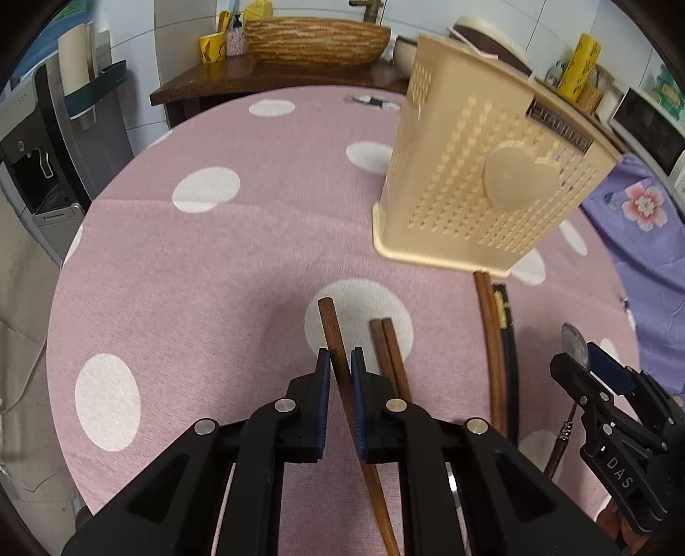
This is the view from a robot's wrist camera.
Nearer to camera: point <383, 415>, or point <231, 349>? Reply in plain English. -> Closer: point <383, 415>
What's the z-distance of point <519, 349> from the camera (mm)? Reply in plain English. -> It's roughly 174 mm from the lens.
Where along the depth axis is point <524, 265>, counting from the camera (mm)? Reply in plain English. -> Roughly 222 mm.
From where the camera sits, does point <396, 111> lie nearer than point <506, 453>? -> no
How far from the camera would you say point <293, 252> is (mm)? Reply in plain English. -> Around 189 mm.
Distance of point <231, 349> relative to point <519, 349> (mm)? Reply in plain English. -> I'd say 215 mm.
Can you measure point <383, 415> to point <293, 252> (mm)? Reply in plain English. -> About 140 mm.
